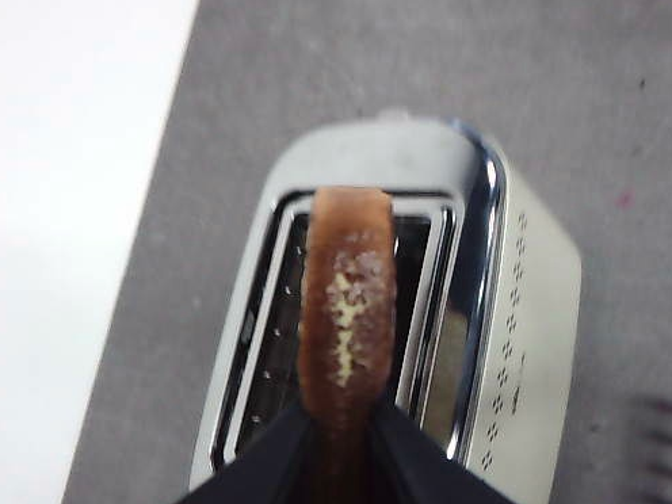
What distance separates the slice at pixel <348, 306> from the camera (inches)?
4.1 inches
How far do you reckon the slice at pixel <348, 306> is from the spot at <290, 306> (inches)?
10.4 inches
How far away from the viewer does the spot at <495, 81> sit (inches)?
20.6 inches
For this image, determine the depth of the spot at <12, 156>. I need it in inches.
24.3 inches
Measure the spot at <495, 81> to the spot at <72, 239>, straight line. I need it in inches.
18.2 inches
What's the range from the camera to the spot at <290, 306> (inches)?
14.4 inches
